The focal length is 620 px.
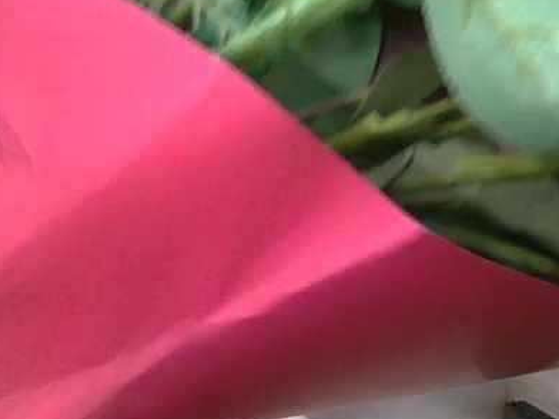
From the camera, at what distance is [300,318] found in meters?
0.103

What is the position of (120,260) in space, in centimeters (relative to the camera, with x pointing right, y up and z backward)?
(-3.0, -1.0, -12.3)

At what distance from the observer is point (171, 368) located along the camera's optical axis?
0.364 ft

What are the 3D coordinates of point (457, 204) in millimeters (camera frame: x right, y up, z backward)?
(39, 1, -131)

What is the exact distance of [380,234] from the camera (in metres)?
0.098

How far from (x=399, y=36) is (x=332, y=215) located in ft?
0.188

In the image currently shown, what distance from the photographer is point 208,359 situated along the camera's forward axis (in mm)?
108

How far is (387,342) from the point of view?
10.3 cm

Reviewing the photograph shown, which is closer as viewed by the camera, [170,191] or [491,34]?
[491,34]

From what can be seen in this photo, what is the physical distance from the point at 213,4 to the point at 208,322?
0.068 m

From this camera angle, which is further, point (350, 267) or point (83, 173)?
point (83, 173)

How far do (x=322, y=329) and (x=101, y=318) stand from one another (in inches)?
1.77

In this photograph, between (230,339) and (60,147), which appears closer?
(230,339)

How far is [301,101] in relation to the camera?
155mm

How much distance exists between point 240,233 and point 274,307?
0.049ft

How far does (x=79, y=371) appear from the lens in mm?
122

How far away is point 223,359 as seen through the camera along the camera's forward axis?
0.108 m

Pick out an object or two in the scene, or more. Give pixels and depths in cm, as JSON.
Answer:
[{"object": "red sheet", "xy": [49, 245], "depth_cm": 13.7}]
